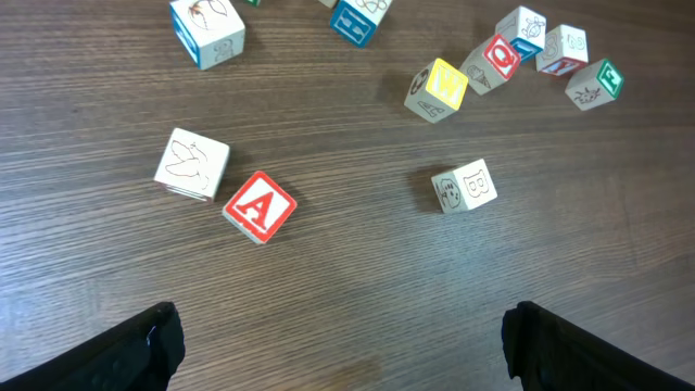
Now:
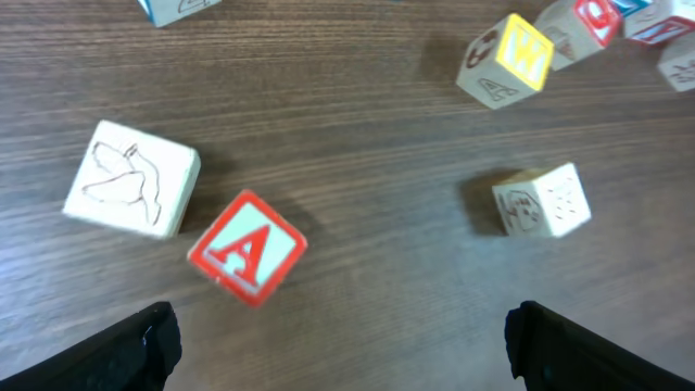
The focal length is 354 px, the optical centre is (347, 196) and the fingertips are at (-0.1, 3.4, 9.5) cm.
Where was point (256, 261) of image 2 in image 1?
[265, 213]
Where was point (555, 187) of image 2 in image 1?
[470, 175]
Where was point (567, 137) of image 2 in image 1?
[491, 143]
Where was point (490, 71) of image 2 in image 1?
[424, 96]
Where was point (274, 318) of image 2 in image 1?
[275, 261]
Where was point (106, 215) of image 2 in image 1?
[177, 183]
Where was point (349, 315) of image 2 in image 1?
[327, 262]
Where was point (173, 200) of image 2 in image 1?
[215, 175]
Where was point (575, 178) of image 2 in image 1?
[485, 169]
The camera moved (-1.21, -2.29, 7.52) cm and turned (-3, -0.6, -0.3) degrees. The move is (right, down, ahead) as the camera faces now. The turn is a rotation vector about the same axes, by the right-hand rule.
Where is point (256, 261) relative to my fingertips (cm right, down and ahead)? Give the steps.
Same point in image 1: (265, 213)
Lens distortion: small
Without the rotation = (265, 213) rotated by (3, 0.6, 0.3) degrees = (269, 194)
Shift in y = 194 − 261 = -67 px
Pixels from centre = 194 − 196 = -2 px
Depth = (focal length × move down − pixels from centre × move ahead) / shift = (354 × (-2.29) − (-2) × 7.52) / (-67) = (-810.66 − (-15.04)) / (-67) = -795.62 / (-67) = 11.9 cm
Right of the camera = (x − centre x) × depth / focal length = (256 − 347) × 11.9 / 354 = -3.1 cm
Down from the camera = (y − centre y) × depth / focal length = (261 − 196) × 11.9 / 354 = 2.2 cm
From the fingertips = (right, down, depth) − fingertips = (-3.1, 2.2, 11.9) − (-0.1, 3.4, 9.5) = (-3.0, -1.2, 2.4) cm
Between the fingers? no
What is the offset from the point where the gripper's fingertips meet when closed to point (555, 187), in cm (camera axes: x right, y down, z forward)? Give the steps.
Same point in image 1: (470, 175)
Lens distortion: small
Without the rotation = (470, 175) rotated by (3, 0.6, 0.3) degrees = (475, 157)
Shift in x = 475 − 555 = -80 px
Pixels from centre = 475 − 347 = 128 px
Depth = (focal length × move right − pixels from centre × move ahead) / shift = (354 × (-1.21) − 128 × 7.52) / (-80) = (-428.34 − 962.56) / (-80) = -1390.9 / (-80) = 17.4 cm
Right of the camera = (x − centre x) × depth / focal length = (555 − 347) × 17.4 / 354 = 10.2 cm
Down from the camera = (y − centre y) × depth / focal length = (187 − 196) × 17.4 / 354 = -0.4 cm
From the fingertips = (right, down, depth) − fingertips = (10.2, -0.4, 17.4) − (-0.1, 3.4, 9.5) = (10.3, -3.8, 7.9) cm
Between the fingers? no
